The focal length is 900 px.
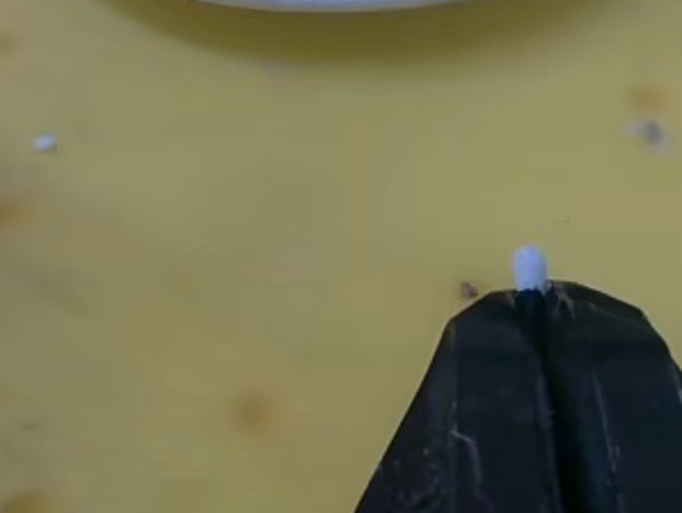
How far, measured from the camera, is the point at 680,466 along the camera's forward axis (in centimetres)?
6.5

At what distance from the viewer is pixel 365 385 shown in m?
0.099

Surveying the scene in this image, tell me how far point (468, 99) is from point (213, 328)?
0.050 metres

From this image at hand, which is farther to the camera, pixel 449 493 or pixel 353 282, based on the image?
pixel 353 282

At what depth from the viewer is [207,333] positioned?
10.6 centimetres

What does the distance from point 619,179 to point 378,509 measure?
65mm

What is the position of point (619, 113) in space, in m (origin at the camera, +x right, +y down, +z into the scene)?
(0.040, -0.020, 0.124)

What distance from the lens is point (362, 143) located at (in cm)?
12.3

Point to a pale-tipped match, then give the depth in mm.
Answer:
(527, 269), 103 mm

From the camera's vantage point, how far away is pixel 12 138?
12.9cm

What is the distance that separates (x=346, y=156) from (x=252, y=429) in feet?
0.135

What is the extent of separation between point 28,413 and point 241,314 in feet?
0.081

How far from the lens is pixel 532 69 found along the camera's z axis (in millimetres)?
131

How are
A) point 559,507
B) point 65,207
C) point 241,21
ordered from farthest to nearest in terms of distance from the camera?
1. point 241,21
2. point 65,207
3. point 559,507

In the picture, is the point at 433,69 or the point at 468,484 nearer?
the point at 468,484

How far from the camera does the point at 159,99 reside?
0.132 metres

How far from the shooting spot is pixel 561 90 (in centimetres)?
12.7

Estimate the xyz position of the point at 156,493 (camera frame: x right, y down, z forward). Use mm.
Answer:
(-18, 24, 94)
